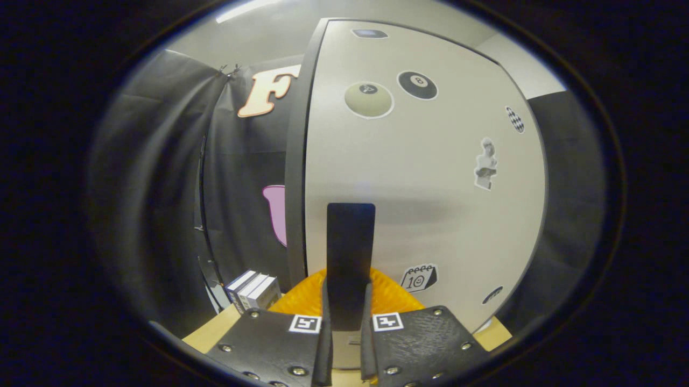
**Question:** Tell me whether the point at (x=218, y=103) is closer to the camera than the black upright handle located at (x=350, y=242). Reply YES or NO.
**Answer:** NO

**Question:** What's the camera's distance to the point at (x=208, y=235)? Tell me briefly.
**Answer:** The range from the camera to the point at (x=208, y=235) is 54.3 centimetres.

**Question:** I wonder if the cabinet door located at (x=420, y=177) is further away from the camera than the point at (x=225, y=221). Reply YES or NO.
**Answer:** NO

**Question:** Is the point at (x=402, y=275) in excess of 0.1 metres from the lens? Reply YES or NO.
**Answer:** YES

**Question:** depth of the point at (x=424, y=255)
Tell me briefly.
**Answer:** From the viewpoint of this photo, the point at (x=424, y=255) is 14.9 centimetres away.

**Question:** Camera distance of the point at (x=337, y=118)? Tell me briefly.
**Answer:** The distance from the camera to the point at (x=337, y=118) is 12.8 centimetres.

